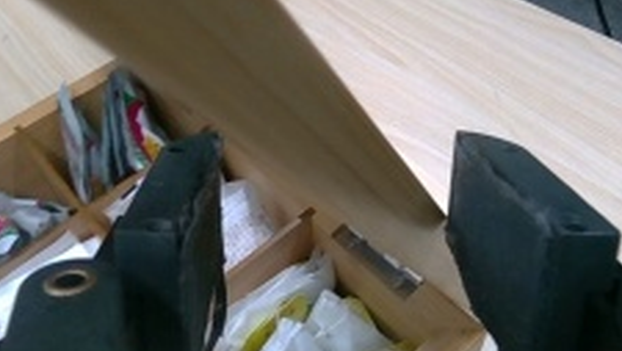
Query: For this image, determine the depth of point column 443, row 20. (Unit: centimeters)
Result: Estimated at 43.8 cm.
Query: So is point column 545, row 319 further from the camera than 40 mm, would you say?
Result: Yep
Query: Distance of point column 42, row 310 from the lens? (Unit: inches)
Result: Estimated at 2.5 in.
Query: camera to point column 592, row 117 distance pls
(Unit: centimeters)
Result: Roughly 37.2 cm.
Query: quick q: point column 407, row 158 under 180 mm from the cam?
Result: Nope
